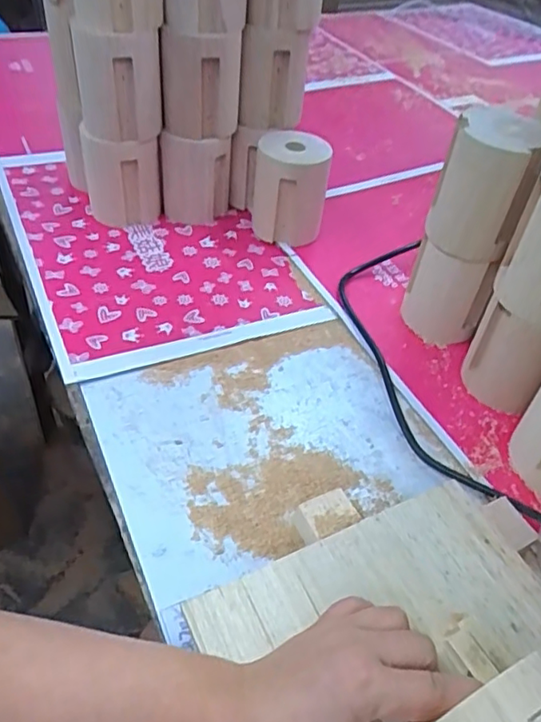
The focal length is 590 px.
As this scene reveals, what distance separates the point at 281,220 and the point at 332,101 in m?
0.495

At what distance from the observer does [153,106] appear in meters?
0.647

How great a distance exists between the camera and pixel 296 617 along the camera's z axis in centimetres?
34.2

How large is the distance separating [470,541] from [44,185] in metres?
0.638

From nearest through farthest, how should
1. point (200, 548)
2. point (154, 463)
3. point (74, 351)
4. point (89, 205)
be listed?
point (200, 548) → point (154, 463) → point (74, 351) → point (89, 205)

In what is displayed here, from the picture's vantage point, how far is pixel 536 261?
433 mm

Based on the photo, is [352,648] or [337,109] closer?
[352,648]

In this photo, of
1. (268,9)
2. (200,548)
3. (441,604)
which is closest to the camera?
(441,604)

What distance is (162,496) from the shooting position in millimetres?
427

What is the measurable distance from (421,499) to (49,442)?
1.015m

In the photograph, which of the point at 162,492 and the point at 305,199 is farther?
the point at 305,199

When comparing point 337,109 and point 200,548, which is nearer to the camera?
point 200,548

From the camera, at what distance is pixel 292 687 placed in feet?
0.870

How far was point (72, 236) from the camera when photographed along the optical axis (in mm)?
642

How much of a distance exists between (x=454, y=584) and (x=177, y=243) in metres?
0.457

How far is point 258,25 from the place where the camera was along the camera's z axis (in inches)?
23.95

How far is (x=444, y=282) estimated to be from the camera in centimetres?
54.2

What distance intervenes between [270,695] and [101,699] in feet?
0.246

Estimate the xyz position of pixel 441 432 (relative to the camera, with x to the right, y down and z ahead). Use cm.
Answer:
(14.6, 6.1, 49.8)

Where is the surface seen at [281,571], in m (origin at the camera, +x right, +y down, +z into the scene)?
(0.007, 0.131, 0.363)

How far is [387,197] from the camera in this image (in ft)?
2.560

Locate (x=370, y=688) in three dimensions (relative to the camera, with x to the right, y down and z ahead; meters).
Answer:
(0.045, 0.147, 0.259)

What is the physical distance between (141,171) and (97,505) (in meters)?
0.758
